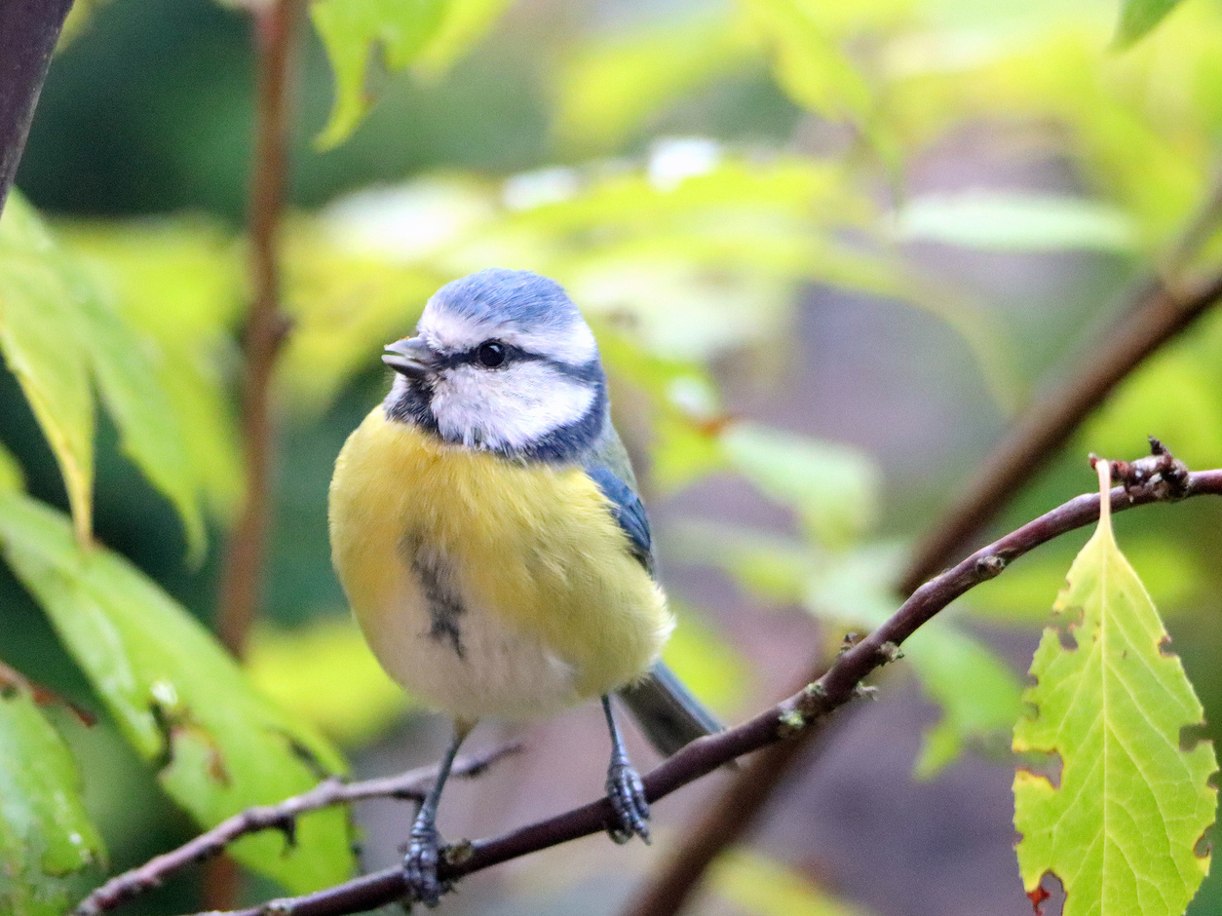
| max dimension of the brown branch @ (275,820) | 6.5 cm |
| Euclidean the bird @ (506,537)–the brown branch @ (275,820) | 7.5 cm |
| object width the bird | 5.3 cm |
| the brown branch @ (275,820) depth (from camera) | 31.1 cm |
